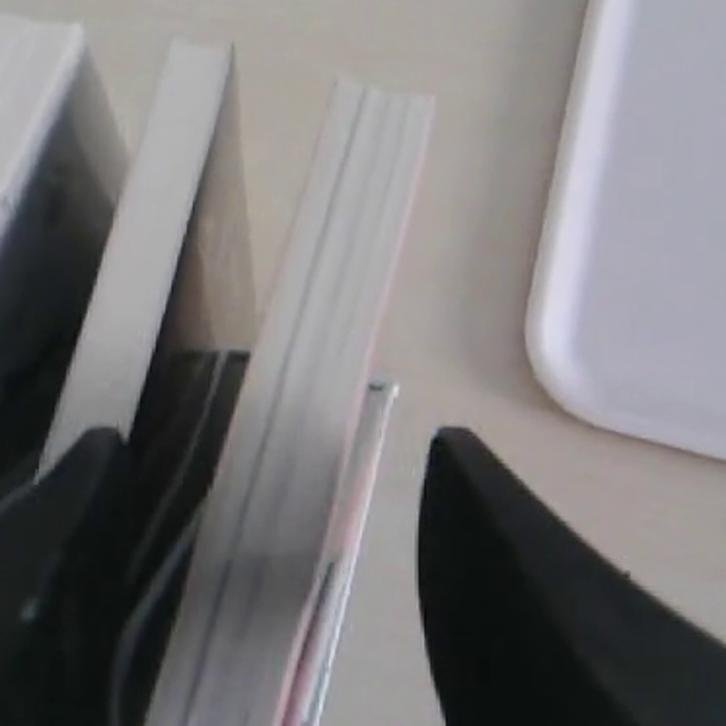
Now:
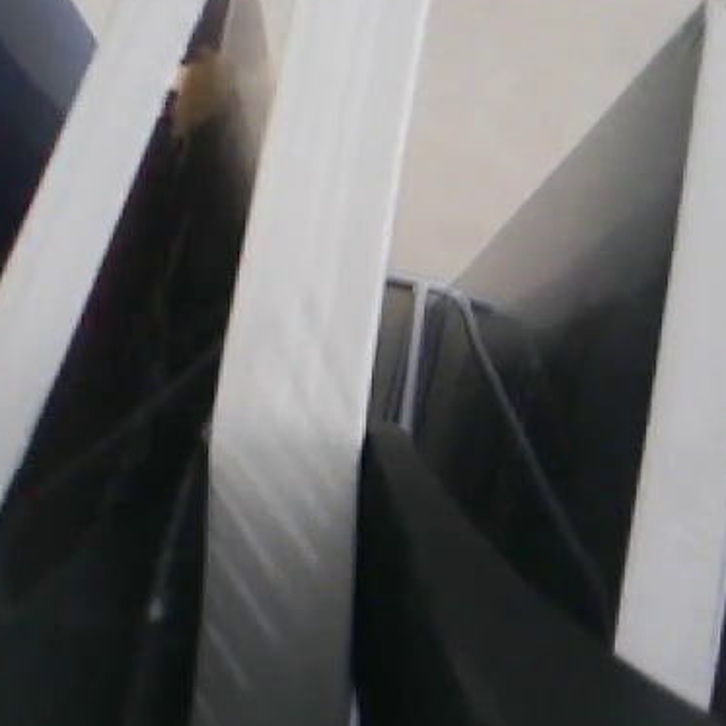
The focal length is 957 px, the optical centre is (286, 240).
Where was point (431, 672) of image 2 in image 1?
on the gripper
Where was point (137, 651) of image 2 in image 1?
on the gripper
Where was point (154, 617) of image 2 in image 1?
on the gripper
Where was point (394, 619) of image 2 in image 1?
on the gripper
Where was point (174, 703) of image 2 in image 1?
on the gripper
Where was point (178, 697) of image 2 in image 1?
on the gripper
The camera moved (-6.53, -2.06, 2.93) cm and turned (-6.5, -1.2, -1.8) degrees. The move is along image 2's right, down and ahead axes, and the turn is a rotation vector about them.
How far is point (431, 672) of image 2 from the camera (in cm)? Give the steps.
Match in image 1: it moves with the camera, so can't triangulate
Depth by eye: about 6.6 cm
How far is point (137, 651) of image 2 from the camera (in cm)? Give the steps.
Match in image 1: it moves with the camera, so can't triangulate
Depth by eye: about 6.9 cm
